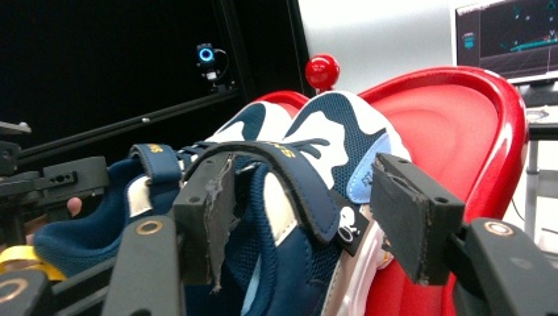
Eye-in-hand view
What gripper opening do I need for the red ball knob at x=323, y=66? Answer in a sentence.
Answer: The real width of the red ball knob at x=323, y=66 is roughly 3.0 cm.
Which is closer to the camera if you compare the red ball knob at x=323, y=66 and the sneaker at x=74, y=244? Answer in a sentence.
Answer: In the depth comparison of the red ball knob at x=323, y=66 and the sneaker at x=74, y=244, the closer one is the sneaker.
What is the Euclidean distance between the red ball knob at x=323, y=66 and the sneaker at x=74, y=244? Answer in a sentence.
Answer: The Euclidean distance from the red ball knob at x=323, y=66 to the sneaker at x=74, y=244 measures 23.3 cm.
